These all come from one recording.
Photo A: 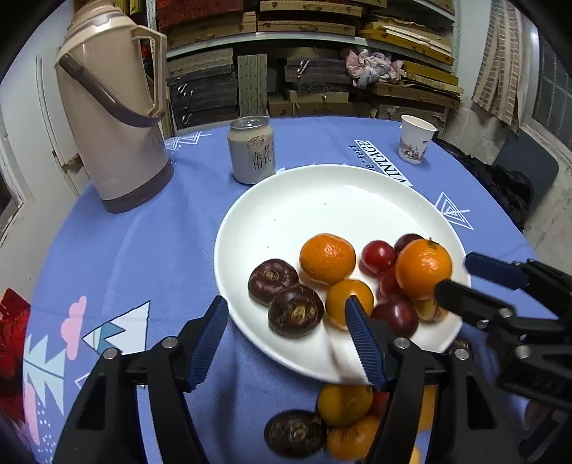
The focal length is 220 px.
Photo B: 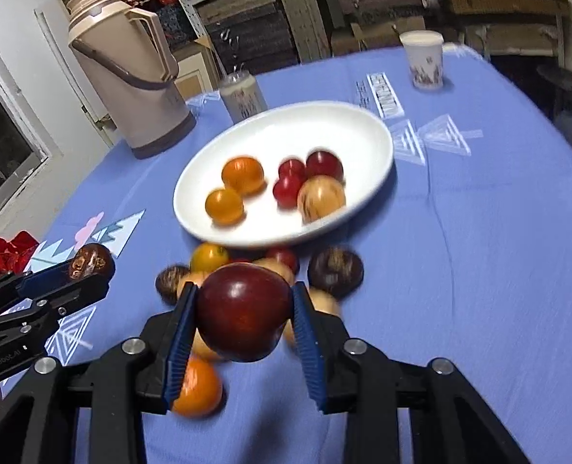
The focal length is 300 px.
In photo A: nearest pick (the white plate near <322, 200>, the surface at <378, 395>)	The surface at <378, 395>
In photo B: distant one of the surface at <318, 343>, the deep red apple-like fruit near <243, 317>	The deep red apple-like fruit near <243, 317>
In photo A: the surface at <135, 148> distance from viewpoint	248 mm
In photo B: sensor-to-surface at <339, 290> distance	217 mm
